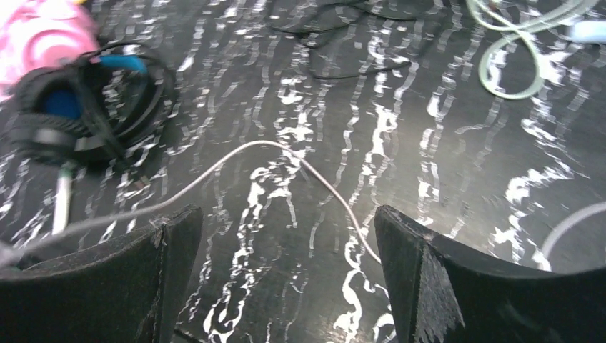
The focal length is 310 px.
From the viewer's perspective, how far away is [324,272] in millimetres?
342

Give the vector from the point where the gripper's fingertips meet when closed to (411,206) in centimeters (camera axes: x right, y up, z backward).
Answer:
(12.6, -1.7, -19.0)

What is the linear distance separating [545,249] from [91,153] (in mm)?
549

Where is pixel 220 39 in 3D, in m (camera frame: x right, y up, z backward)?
(-0.130, 0.211, -0.483)

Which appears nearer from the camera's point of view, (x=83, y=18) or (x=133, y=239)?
(x=133, y=239)

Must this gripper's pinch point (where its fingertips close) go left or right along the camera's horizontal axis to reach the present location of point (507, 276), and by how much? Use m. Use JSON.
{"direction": "right", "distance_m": 0.049}

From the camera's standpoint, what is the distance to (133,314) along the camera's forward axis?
3.43 inches

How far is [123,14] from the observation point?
0.561 metres

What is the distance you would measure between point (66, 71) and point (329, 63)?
0.376 m

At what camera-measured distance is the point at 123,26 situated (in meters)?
0.552

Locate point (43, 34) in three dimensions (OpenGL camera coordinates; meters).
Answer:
(-0.380, 0.205, -0.449)

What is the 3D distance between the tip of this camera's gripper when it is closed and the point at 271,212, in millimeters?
232

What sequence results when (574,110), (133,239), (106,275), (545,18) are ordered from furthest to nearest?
(545,18)
(574,110)
(133,239)
(106,275)

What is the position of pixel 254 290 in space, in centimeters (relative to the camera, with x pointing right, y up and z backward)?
(-5.7, -13.3, -35.6)

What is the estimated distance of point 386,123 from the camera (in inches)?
14.69

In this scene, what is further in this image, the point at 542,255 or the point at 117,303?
the point at 542,255

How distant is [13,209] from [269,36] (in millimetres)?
489

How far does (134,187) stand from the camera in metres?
0.442

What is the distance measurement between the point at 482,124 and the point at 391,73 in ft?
0.406

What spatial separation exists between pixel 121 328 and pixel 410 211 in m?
0.305

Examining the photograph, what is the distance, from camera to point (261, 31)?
1.528 feet

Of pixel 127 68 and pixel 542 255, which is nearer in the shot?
pixel 542 255

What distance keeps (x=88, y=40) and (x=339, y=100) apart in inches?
16.29

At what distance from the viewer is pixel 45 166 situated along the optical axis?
500 mm

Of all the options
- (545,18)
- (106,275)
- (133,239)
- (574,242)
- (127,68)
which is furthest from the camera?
(127,68)

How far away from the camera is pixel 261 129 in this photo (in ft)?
1.364

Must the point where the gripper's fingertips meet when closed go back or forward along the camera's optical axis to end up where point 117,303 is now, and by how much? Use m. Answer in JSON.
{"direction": "back", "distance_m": 0.069}
